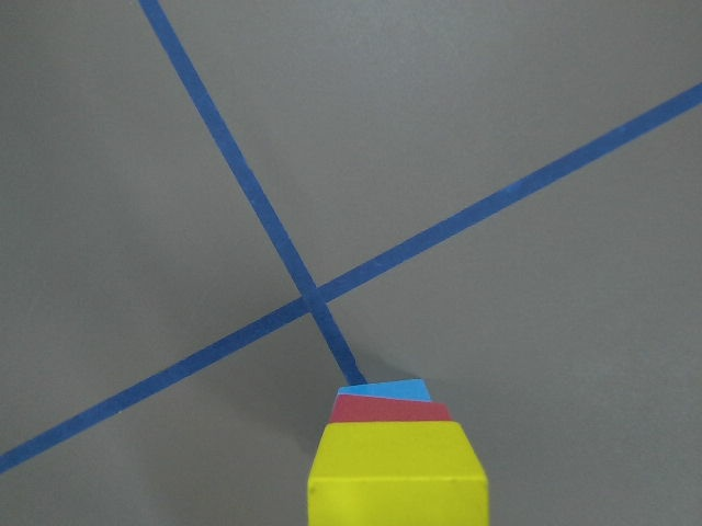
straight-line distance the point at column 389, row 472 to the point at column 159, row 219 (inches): 8.3
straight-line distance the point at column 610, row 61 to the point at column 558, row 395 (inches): 7.3
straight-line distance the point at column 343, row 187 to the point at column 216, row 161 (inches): 2.9
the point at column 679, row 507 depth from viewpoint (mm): 281
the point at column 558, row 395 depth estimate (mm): 283
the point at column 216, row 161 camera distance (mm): 290
